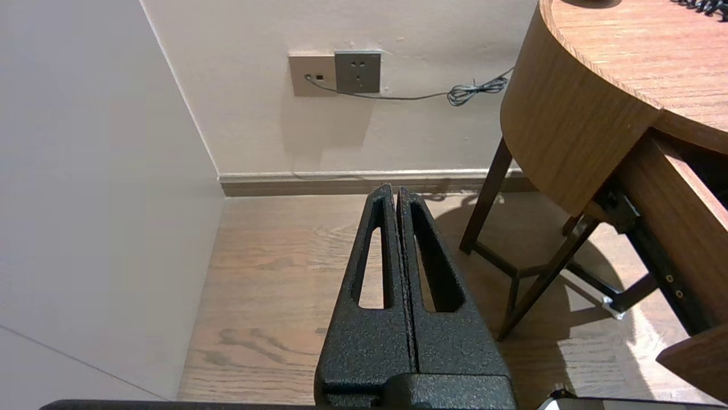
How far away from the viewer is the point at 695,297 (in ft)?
0.97

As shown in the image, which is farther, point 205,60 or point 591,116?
point 205,60

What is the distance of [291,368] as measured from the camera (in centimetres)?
65.8

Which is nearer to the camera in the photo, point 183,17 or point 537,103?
point 537,103

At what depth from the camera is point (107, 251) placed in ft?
1.53

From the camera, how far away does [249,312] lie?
72.5 cm

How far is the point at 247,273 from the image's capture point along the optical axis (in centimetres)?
77.8

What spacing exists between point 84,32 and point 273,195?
515mm

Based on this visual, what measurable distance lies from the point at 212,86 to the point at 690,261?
2.352 ft

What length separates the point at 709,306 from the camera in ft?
0.93

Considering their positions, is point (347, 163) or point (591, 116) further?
point (347, 163)

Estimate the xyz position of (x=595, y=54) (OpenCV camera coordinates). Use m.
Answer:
(0.212, -0.142, 0.339)

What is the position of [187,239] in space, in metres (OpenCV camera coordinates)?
(-0.334, 0.057, 0.692)

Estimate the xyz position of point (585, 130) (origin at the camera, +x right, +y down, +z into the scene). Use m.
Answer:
(0.205, -0.073, 0.342)

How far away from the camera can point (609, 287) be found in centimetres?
74.7

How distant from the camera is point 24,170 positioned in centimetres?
35.0

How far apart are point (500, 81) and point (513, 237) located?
0.36 metres

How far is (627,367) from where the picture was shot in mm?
672

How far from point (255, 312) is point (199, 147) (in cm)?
35.3

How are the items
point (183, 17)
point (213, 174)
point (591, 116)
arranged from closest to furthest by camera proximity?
point (591, 116) < point (183, 17) < point (213, 174)

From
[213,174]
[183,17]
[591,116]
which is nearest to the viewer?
[591,116]

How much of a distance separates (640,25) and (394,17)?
13.39 inches

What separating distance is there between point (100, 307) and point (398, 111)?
0.58 meters
